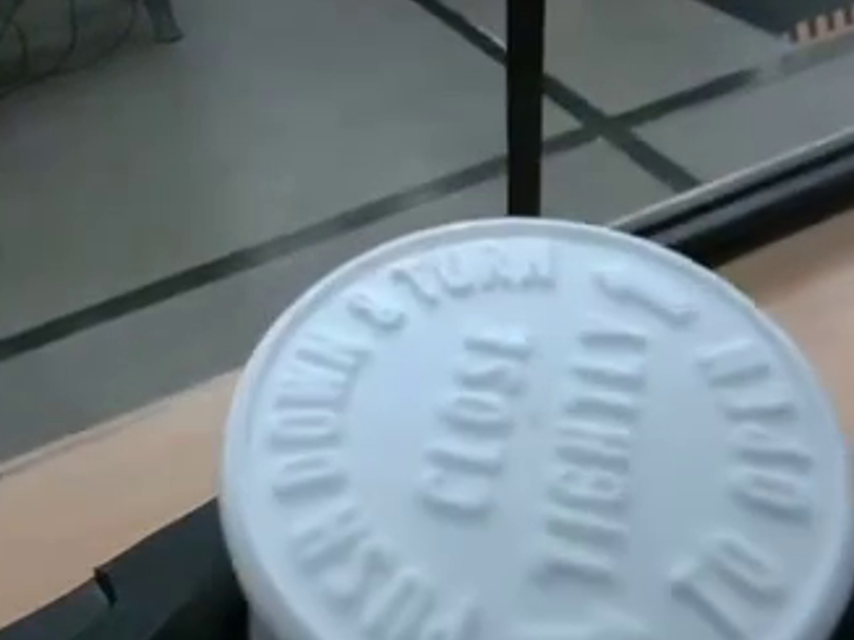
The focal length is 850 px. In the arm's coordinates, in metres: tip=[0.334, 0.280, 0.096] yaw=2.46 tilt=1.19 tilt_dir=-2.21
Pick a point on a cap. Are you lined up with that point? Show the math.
Cap: pixel (625, 521)
Spot straight below the gripper: (503, 514)
Offset right in the image ≈ 0.009 m
Offset up in the image ≈ -0.030 m
Image right, in the arm's axes = (cos(yaw), sin(yaw)) = (cos(2.46), sin(2.46)) = (-0.777, 0.630)
Image up, in the arm's axes = (-sin(yaw), cos(yaw)) = (-0.630, -0.777)
Move = offset right * image right + offset up * image up = 0.009 * (-0.777, 0.630) + (-0.030) * (-0.630, -0.777) = (0.012, 0.029) m
Goal = tip + move = (0.334, 0.280) + (0.012, 0.029) = (0.346, 0.309) m
Length of the move = sqrt(0.012^2 + 0.029^2) = 0.031 m
Lined up (within 0.02 m)? 0.031 >= 0.02, so no
